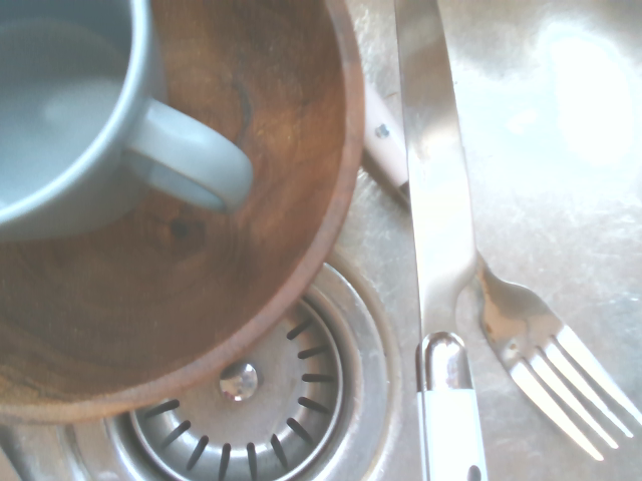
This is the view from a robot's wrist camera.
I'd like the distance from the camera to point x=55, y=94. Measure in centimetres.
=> 20.0 centimetres
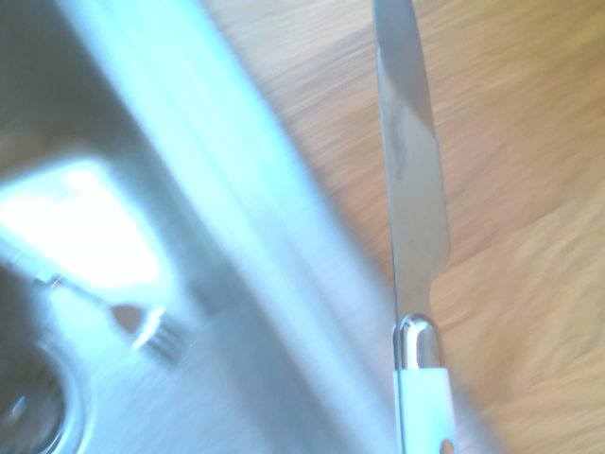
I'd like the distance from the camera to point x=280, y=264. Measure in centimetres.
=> 20.3 centimetres
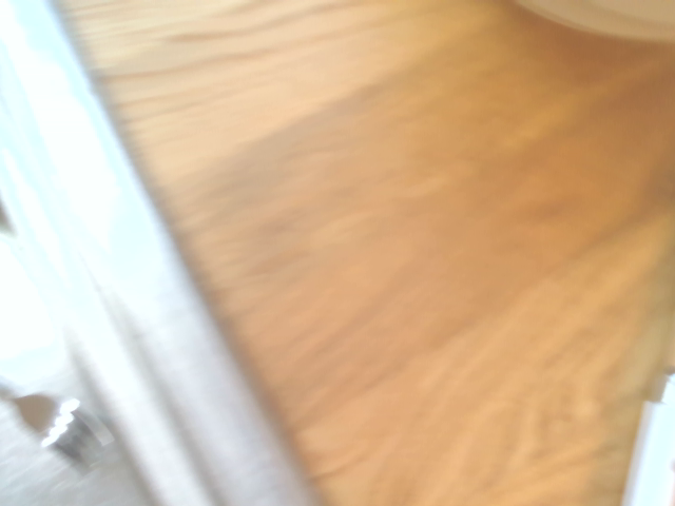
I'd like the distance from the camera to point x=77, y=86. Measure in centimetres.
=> 22.0 centimetres
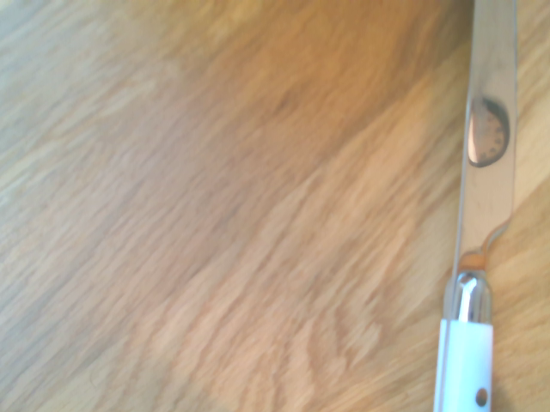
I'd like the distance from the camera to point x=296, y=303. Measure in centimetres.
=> 14.7 centimetres
